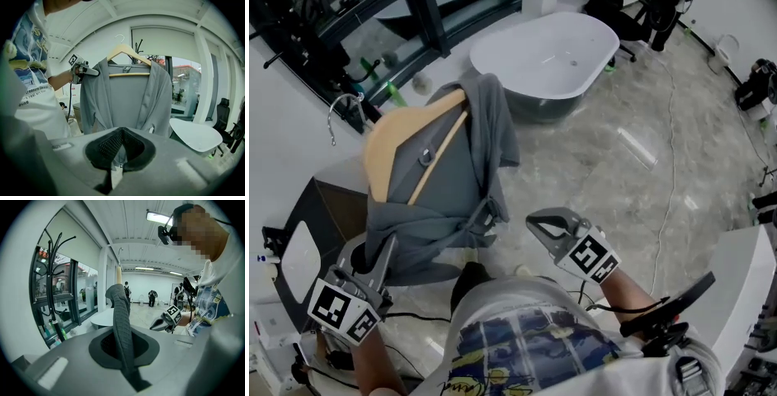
Question: what depth is the spot at pixel (81, 312) at
A) 133 cm
B) 64 cm
C) 274 cm
Answer: A

Question: what depth is the spot at pixel (113, 262) at
A) 1186 cm
B) 113 cm
C) 542 cm
D) 248 cm
Answer: D

Question: what depth is the spot at pixel (114, 270) at
A) 1099 cm
B) 254 cm
C) 529 cm
D) 122 cm
Answer: B

Question: what depth is the spot at pixel (166, 307) at
A) 371 cm
B) 176 cm
C) 83 cm
D) 40 cm
Answer: A

Question: what depth is the spot at pixel (141, 259) at
A) 136 cm
B) 281 cm
C) 66 cm
D) 32 cm
Answer: B

Question: what depth is the spot at pixel (102, 318) at
A) 57 cm
B) 252 cm
C) 120 cm
Answer: C

Question: distance from camera to the spot at pixel (147, 260)?
A) 264 cm
B) 421 cm
Answer: A

